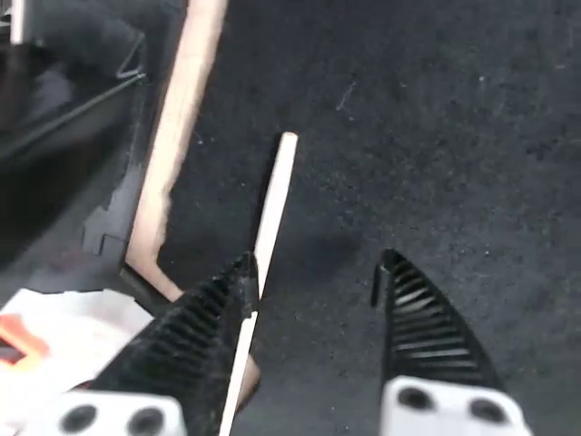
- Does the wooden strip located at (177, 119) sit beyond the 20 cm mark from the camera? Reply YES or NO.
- NO
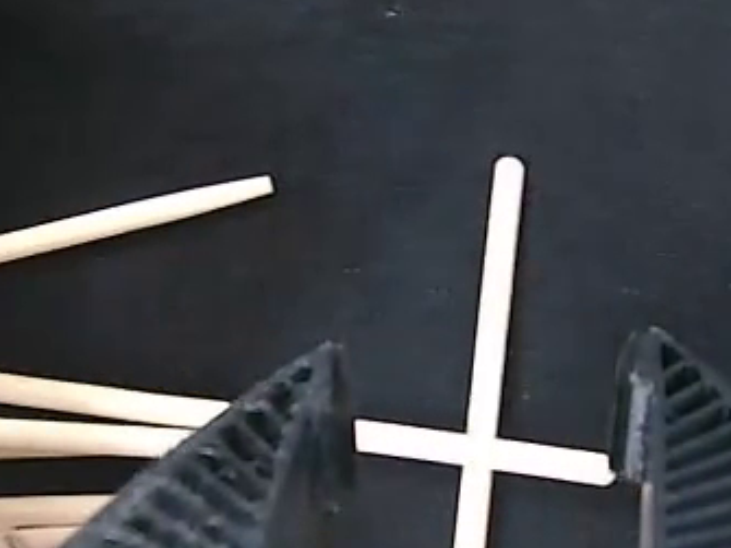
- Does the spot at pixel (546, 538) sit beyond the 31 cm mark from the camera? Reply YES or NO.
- NO
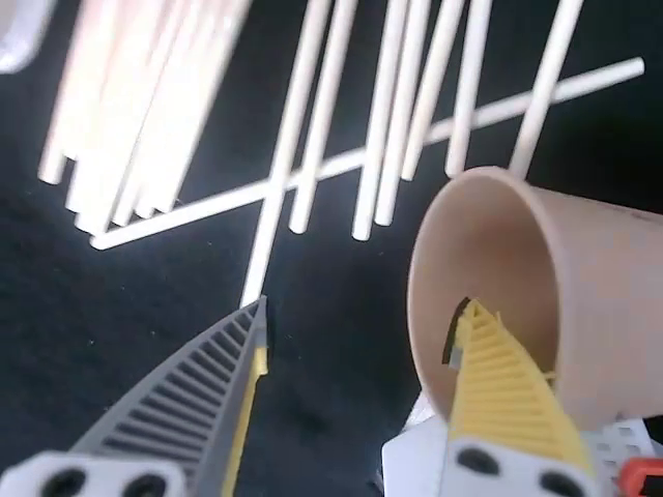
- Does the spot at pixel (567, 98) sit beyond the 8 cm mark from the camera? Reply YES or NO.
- YES
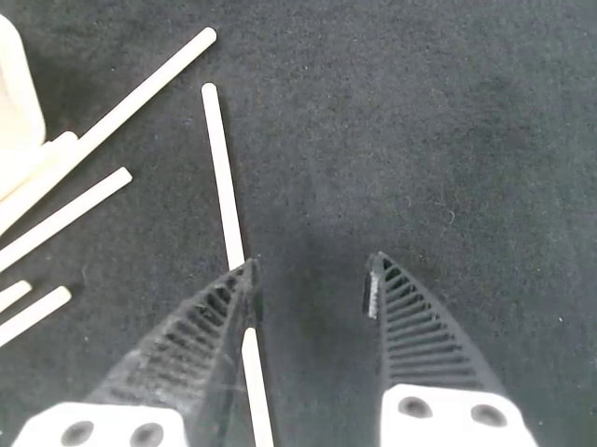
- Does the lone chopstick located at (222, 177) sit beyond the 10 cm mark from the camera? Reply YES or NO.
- YES
